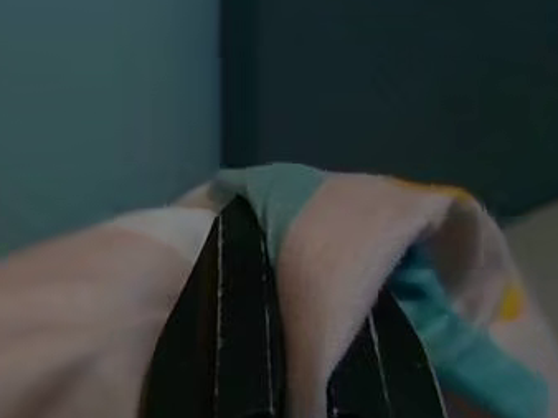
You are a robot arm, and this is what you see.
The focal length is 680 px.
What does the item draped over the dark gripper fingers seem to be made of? Soft, fuzzy fabric
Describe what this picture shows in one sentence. A soft pale pink cloth with teal, white and yellow patches is bunched up around a robot gripper's black fingers, against a dark, blue-green background.
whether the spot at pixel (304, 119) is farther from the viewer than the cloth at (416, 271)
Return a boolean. True
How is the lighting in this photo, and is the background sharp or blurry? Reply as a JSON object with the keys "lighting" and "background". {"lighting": "dim", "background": "blurry"}
